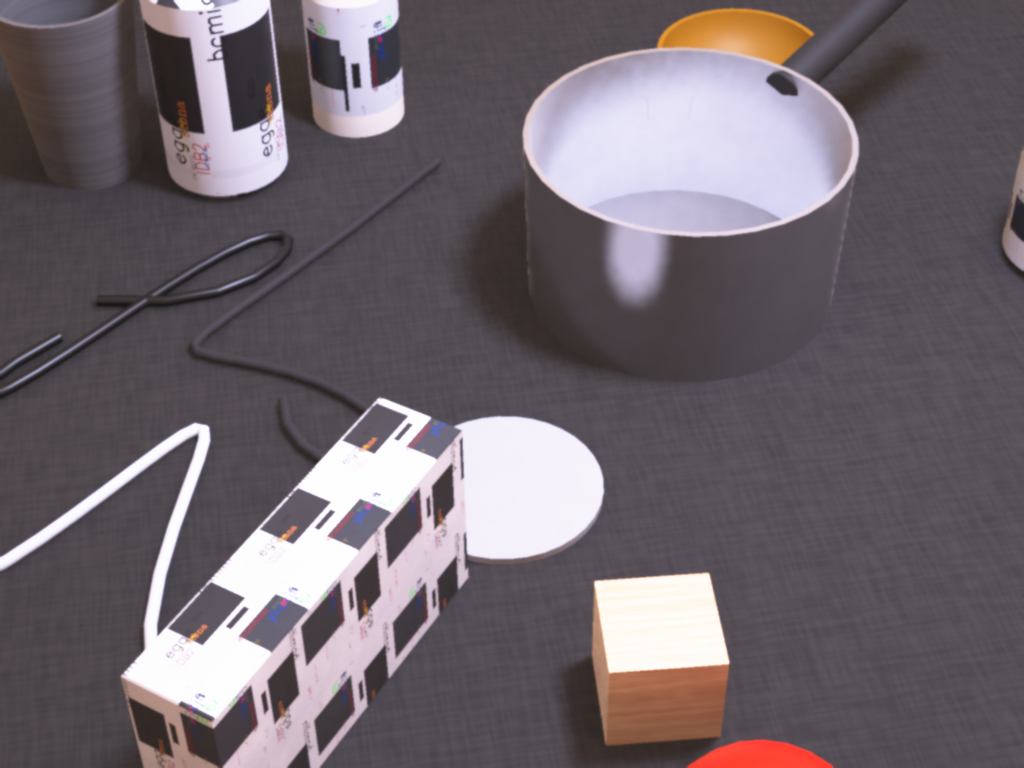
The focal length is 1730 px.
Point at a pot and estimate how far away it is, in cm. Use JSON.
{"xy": [695, 176], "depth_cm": 99.0}
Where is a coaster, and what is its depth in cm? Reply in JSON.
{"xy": [526, 489], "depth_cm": 81.9}
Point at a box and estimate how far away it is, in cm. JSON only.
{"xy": [311, 605], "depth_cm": 65.0}
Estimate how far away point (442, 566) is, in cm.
75.1
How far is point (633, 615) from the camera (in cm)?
70.3
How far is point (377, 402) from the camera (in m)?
0.733
